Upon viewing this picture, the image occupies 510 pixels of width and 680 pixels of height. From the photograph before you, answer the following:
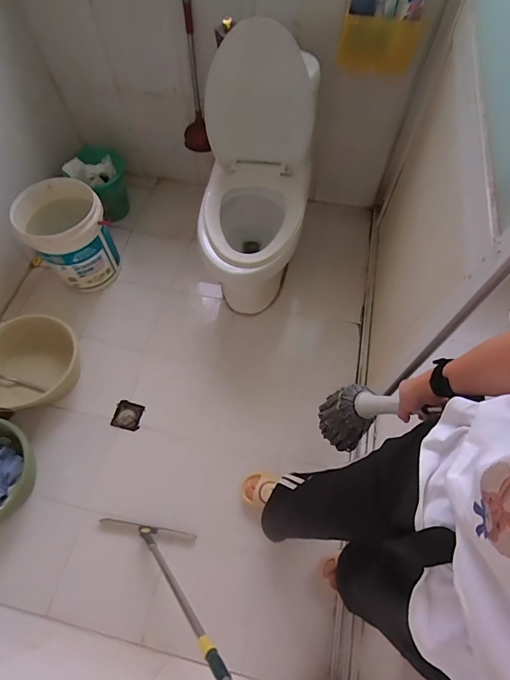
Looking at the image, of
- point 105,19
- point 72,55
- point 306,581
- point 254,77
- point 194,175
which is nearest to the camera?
point 254,77

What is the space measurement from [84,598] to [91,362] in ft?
2.642

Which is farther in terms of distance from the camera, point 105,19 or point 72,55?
point 72,55

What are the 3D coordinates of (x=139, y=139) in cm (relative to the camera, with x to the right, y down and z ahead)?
(-55.3, -96.0, 175.2)

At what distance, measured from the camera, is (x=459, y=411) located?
42.8cm

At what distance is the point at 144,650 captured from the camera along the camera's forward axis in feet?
3.480

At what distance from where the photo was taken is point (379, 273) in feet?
4.970

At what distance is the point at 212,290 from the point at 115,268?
0.434 meters

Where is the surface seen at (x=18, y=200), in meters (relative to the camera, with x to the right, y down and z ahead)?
(-0.883, -0.520, 1.364)

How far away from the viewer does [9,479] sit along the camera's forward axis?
1186 millimetres

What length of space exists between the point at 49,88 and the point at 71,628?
202.2 cm

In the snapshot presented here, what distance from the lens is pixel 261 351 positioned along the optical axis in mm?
1740

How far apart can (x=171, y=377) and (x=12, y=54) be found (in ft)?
4.725

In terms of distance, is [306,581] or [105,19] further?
[105,19]

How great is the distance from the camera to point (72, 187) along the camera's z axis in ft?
4.579

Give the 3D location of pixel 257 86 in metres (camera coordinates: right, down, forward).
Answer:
(0.007, -0.723, 1.045)

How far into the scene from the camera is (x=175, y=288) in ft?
5.477

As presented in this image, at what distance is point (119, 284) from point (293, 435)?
0.986 m

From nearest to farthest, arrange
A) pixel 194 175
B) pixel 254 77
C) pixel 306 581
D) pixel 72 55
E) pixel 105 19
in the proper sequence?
pixel 254 77 → pixel 306 581 → pixel 105 19 → pixel 72 55 → pixel 194 175

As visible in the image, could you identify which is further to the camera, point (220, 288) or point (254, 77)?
point (220, 288)

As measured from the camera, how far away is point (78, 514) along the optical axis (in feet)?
4.030

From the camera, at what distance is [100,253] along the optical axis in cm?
146.7

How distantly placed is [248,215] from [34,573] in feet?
4.652
